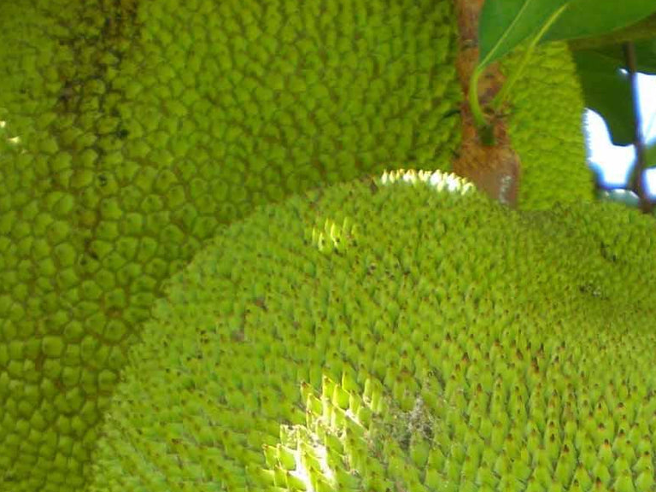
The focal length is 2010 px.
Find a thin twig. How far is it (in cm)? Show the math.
Pixel: (637, 132)
Edges: (630, 41), (642, 212)
Apparent size = √((642 - 630)² + (212 - 41)²) = 171 px
Actual size ≈ 10.3 cm
Distance from the camera = focal length · actual size / apparent size = 2010 · 10.3 / 171 = 121.1 cm
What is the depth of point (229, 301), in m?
0.823
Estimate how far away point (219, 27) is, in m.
0.904
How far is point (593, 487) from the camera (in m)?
0.755
